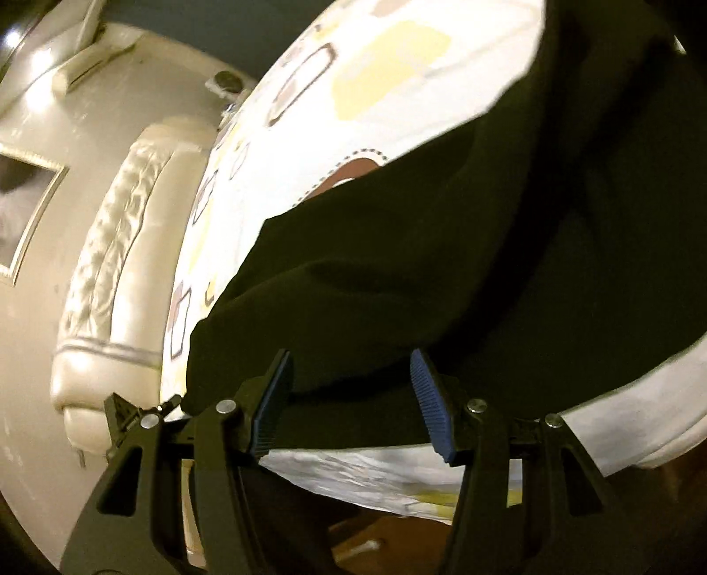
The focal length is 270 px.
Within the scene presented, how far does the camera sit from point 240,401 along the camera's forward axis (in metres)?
0.079

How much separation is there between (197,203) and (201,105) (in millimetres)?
1568

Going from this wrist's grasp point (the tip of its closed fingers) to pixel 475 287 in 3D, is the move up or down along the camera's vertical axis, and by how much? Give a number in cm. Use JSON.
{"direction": "up", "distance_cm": 3.6}

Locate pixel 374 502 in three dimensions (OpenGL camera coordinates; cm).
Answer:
(2.5, -25.3, -24.3)

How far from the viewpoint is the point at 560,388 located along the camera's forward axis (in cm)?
8.7

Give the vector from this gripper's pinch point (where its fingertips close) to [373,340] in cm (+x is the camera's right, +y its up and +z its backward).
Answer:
(1.0, 0.7, -1.7)

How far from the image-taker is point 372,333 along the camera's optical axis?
0.485ft

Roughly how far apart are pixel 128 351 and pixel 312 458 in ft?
3.406

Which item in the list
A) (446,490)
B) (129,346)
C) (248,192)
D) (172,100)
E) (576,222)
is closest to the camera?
(576,222)

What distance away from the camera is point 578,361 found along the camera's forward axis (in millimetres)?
85

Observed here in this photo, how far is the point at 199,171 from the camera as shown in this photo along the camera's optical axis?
1295 mm

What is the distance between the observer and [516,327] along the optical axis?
0.111 metres

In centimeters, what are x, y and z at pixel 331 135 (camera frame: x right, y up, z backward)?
(-2.8, 19.1, -30.7)

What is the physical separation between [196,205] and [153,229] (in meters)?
0.256

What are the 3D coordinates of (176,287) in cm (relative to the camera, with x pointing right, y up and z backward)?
(-69.7, -0.8, -91.7)

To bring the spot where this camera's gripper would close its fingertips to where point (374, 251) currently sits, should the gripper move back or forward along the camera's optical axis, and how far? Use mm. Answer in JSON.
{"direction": "forward", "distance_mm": 49}

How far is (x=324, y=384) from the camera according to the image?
0.166 metres

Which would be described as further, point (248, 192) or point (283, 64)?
point (283, 64)

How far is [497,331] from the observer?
0.117m

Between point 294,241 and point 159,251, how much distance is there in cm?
114.9

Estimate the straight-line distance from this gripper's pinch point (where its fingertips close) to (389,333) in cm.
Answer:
2.5

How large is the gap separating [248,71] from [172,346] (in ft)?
9.291

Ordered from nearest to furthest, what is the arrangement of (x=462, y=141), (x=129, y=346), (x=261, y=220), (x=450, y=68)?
(x=462, y=141) < (x=450, y=68) < (x=261, y=220) < (x=129, y=346)

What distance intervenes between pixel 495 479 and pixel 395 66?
374 millimetres

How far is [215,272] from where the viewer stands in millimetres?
524

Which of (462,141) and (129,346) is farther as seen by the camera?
(129,346)

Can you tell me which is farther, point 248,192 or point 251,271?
point 248,192
